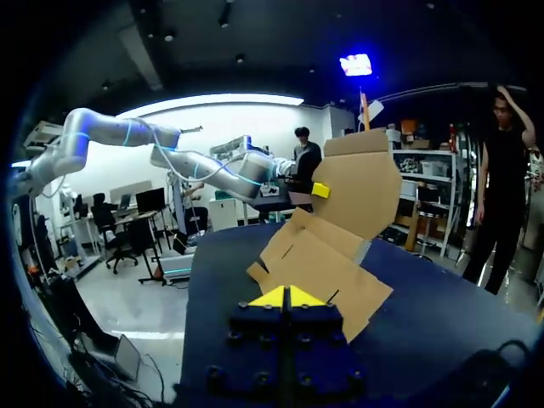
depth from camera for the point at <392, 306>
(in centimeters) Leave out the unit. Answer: 29.4
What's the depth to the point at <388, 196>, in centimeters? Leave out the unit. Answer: 22.2
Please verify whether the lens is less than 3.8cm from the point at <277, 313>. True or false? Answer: False
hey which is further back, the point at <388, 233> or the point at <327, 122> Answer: point at <327, 122>
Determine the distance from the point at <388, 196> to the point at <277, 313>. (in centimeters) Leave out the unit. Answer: 22.0
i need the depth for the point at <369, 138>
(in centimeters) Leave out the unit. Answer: 25.6
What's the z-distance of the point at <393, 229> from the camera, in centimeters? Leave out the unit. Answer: 257.8
